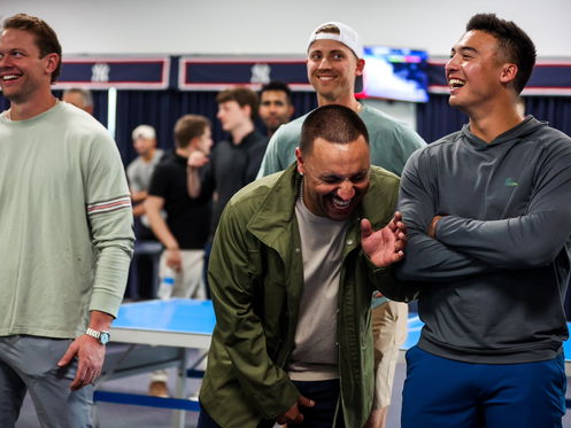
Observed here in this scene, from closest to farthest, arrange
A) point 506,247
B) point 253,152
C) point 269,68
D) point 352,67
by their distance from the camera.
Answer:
point 506,247, point 352,67, point 253,152, point 269,68

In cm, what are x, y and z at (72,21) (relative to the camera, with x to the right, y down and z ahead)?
(-281, -255, 1191)

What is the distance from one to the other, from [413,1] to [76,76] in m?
4.45

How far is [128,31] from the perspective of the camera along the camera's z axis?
11.8 meters

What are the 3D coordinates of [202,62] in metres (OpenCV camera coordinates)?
(-1.03, -1.89, 11.27)

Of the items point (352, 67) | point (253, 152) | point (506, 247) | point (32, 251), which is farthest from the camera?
point (253, 152)

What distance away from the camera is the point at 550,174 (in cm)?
236

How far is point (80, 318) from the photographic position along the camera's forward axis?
2.76 metres

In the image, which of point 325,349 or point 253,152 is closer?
point 325,349

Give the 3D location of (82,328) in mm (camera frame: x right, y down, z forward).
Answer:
(-621, 351, 2756)

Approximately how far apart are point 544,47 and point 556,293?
8.57 metres

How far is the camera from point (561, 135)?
244 cm

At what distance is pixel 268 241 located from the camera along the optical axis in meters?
2.48

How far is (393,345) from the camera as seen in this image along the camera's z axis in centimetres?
337

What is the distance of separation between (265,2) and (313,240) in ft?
29.8

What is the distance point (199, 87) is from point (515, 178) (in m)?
9.18

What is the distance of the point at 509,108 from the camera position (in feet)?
8.28

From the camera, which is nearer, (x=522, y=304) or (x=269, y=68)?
(x=522, y=304)

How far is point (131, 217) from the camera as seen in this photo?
2.84m

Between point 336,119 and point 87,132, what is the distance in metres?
0.82

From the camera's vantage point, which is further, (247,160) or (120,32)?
(120,32)

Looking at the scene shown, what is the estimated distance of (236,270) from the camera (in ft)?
8.33

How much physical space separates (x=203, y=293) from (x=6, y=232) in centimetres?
414
